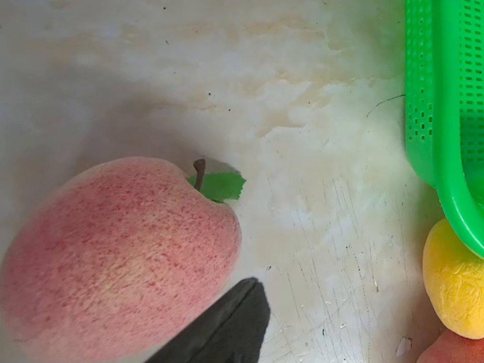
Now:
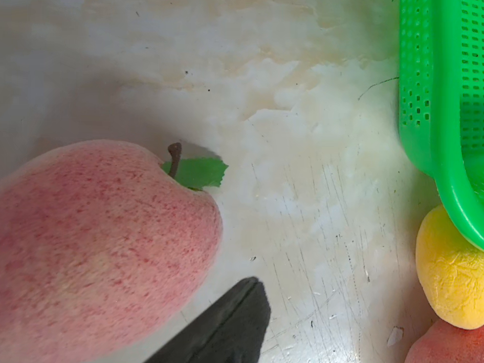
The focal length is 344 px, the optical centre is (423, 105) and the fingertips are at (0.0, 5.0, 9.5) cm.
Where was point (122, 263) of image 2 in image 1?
[156, 266]
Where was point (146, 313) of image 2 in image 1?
[175, 313]
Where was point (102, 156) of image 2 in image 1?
[138, 171]
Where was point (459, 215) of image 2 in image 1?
[461, 225]
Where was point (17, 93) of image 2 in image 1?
[63, 116]
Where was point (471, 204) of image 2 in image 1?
[472, 214]
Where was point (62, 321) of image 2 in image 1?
[104, 318]
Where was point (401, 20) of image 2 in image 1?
[406, 41]
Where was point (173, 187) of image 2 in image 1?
[199, 199]
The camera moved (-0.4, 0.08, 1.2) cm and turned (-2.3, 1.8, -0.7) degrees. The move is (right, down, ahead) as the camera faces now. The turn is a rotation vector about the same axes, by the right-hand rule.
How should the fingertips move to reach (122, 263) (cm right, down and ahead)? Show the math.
Same point in image 1: (156, 266)
Lens distortion: small
Corrected for the turn = (156, 266) rotated by (2.3, -1.8, 0.7) degrees = (141, 250)
Parallax in x = 141 − 122 = 19 px
Pixels from centre = 141 − 423 = -282 px
Depth = (focal length × move right − pixels from centre × move ahead) / parallax = (344 × (-0.4) − (-282) × 1.2) / 19 = (-137.6 − (-338.4)) / 19 = 200.8 / 19 = 10.6 cm
Right of the camera ≈ -9.3 cm
Down from the camera ≈ 4.5 cm
Offset = (right, down, depth) − fingertips = (-9.3, 4.5, 10.6) − (0.0, 5.0, 9.5) = (-9.3, -0.5, 1.1) cm
Would closing now pinch that exact spot? no
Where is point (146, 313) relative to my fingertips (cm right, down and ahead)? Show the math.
Same point in image 1: (175, 313)
Lens distortion: small
Corrected for the turn = (175, 313) rotated by (2.3, -1.8, 0.7) degrees = (162, 296)
Parallax in y = 296 − 313 = -17 px
Pixels from centre = 296 − 105 = 191 px
Depth = (focal length × move down − pixels from centre × move ahead) / parallax = (344 × 0.08 − 191 × 1.2) / (-17) = (27.52 − 229.2) / (-17) = -201.68 / (-17) = 11.9 cm
Right of the camera ≈ -9.6 cm
Down from the camera ≈ 6.7 cm
Offset = (right, down, depth) − fingertips = (-9.6, 6.7, 11.9) − (0.0, 5.0, 9.5) = (-9.6, 1.7, 2.4) cm
Would closing now pinch that exact spot? no
